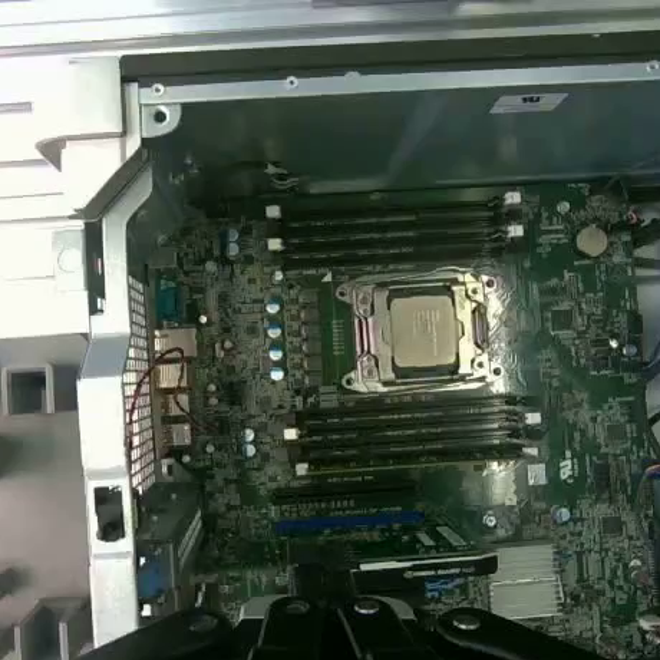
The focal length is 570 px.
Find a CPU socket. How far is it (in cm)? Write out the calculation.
Location: (419, 323)
Endpoints: (354, 334), (486, 326)
Size in pixels = sqrt((486 - 354)^2 + (334 - 326)^2) = 132 px
Actual size ≈ 8.3 cm
Distance = focal length * actual size / size in pixels = 570 * 8.3 / 132 = 35.8 cm
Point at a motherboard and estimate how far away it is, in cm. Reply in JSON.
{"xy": [399, 388], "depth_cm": 35.7}
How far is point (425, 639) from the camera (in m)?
0.109
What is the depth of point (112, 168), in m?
0.211
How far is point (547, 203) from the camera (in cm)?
36.5
